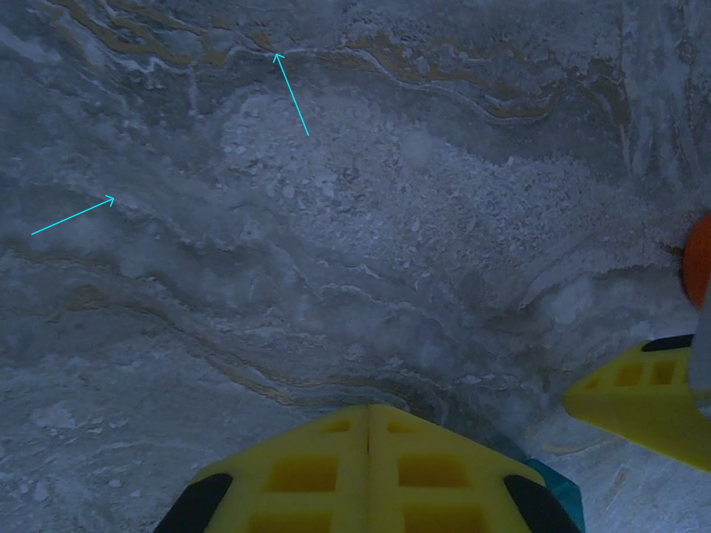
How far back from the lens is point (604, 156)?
181 millimeters
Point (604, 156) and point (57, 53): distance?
195 millimeters
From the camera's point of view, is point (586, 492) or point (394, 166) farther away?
point (586, 492)
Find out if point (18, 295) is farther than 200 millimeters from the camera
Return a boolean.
false
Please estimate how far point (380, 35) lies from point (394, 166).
44 millimeters
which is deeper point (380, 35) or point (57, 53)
point (380, 35)
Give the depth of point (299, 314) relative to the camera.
142 millimeters
